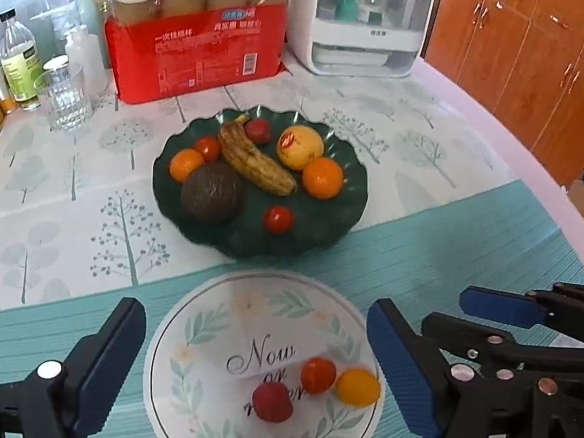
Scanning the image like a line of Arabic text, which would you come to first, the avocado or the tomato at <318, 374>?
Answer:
the tomato
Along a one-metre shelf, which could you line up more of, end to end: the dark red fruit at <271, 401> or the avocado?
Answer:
the dark red fruit
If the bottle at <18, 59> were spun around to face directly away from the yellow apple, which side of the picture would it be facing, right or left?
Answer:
left
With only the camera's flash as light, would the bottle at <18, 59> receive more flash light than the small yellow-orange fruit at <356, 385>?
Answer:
no
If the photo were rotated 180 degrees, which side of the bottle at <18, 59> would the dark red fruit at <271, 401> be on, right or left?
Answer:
left
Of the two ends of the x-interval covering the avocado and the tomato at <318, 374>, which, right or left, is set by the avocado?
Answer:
left
